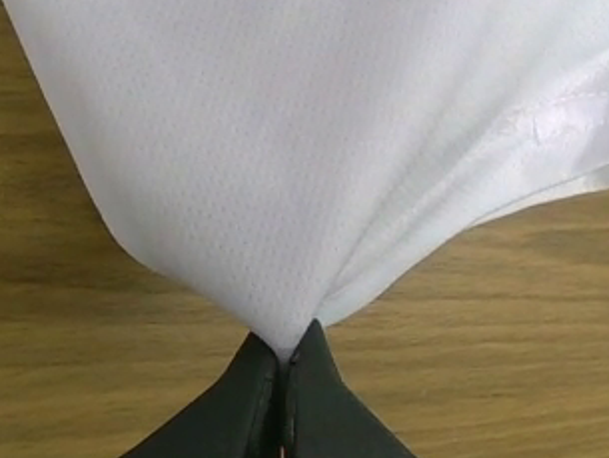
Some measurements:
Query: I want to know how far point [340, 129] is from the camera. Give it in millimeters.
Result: approx. 146 mm
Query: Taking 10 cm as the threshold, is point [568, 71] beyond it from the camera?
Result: yes
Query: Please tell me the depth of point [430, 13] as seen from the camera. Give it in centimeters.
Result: approx. 15.4 cm
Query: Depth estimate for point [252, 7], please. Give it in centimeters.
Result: approx. 14.5 cm
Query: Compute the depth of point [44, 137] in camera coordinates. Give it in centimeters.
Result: approx. 15.5 cm
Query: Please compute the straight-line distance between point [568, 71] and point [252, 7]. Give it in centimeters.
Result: approx. 8.0 cm
